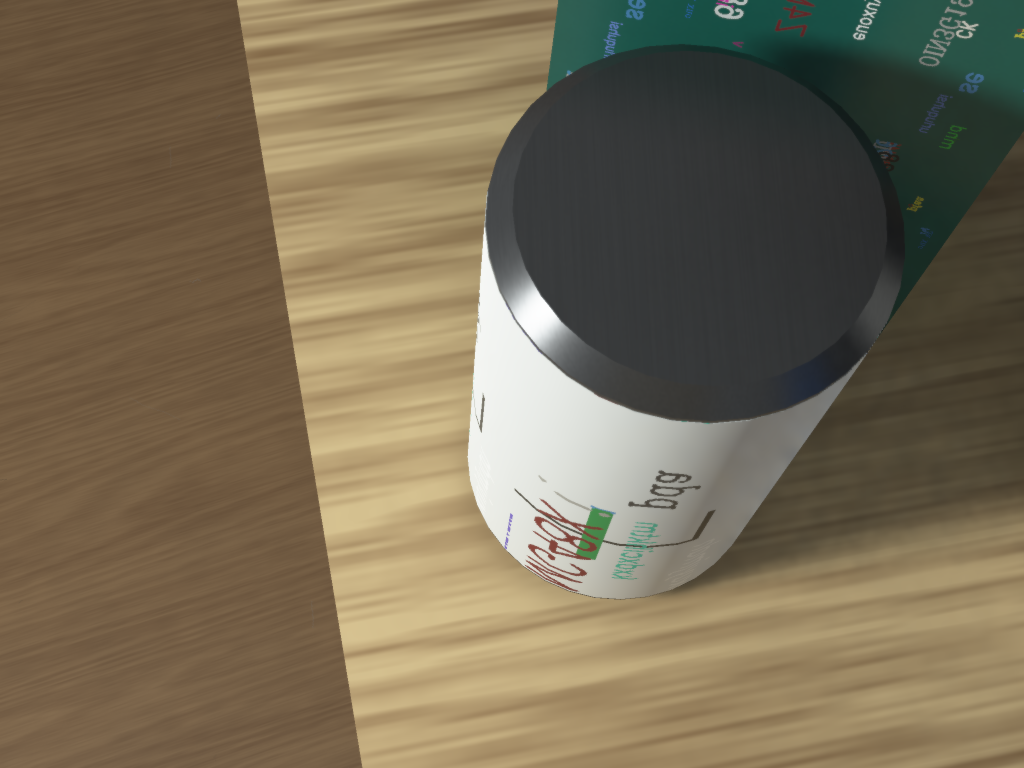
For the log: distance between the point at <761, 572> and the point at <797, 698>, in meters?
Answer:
0.029 meters
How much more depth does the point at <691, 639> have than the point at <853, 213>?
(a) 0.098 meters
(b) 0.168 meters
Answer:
a
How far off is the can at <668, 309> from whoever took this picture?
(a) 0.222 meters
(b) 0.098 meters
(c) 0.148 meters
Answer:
a
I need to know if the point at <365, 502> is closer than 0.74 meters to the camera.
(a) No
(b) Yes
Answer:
b
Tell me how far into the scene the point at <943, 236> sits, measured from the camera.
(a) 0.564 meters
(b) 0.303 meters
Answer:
b
